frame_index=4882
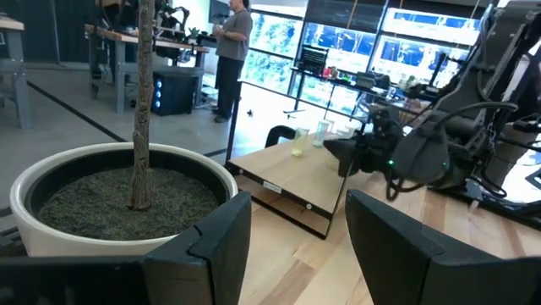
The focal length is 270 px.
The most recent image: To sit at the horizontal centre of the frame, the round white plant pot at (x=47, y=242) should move right.
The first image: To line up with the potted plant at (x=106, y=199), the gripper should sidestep left.
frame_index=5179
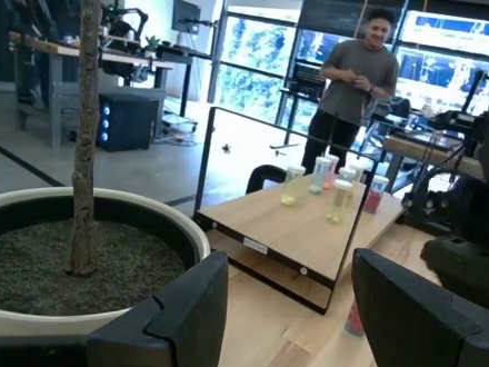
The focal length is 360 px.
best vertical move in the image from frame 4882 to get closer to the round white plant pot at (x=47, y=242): down
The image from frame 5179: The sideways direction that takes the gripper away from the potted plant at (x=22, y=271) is right.
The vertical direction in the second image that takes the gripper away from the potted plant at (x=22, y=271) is up.
